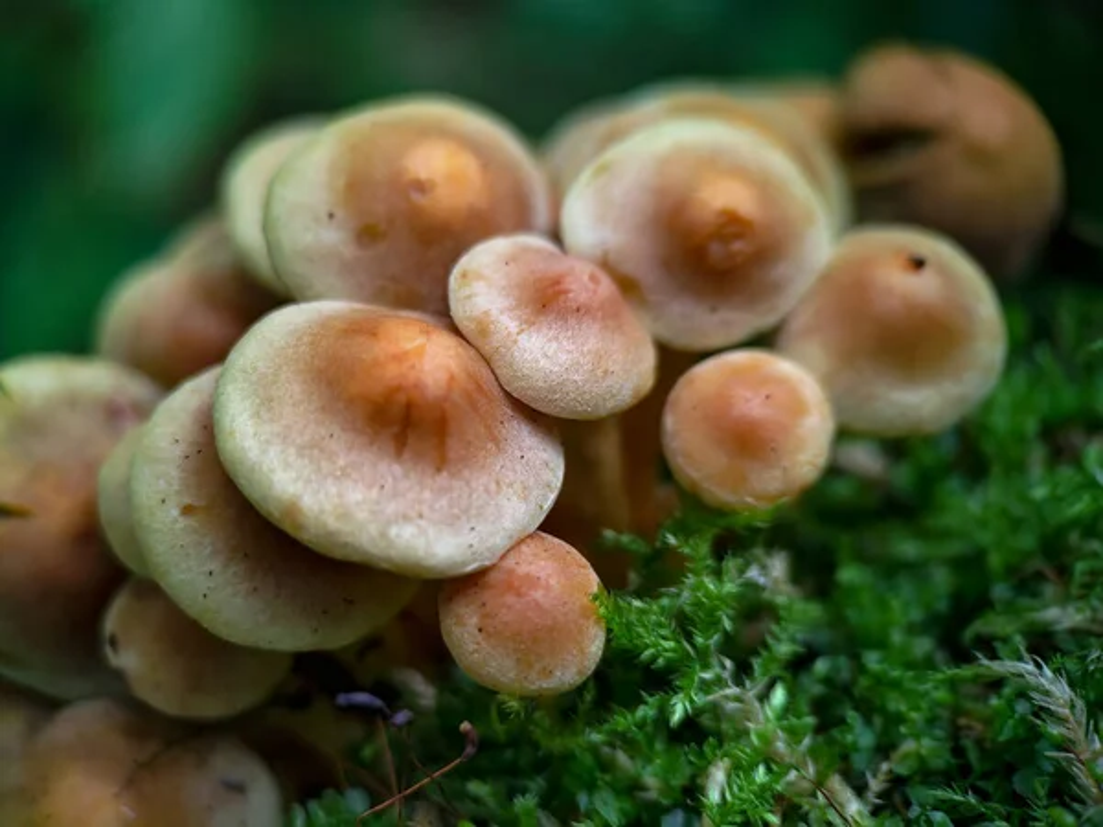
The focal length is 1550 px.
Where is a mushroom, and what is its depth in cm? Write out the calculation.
Position in the image: (381, 441)
Opposite edges: (223, 372), (546, 511)
Span in the image = √((546 - 223)² + (511 - 372)²) = 352 px
Real span ≈ 3.7 cm
Distance from the camera = focal length · real span / span in the image = 1550 · 3.7 / 352 = 16.3 cm
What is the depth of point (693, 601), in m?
0.173
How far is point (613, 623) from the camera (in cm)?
16.5
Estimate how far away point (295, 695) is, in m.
0.191
